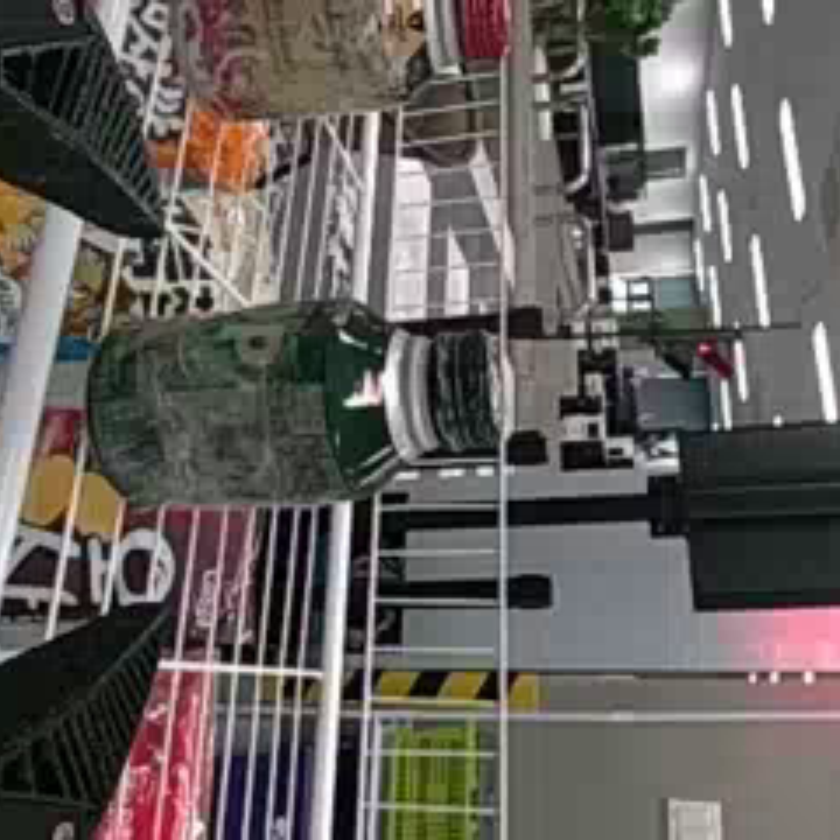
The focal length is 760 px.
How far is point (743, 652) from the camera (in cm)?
192.2
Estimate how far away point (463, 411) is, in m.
0.23
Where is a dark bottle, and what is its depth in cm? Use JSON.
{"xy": [267, 404], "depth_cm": 22.9}
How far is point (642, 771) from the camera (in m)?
1.85
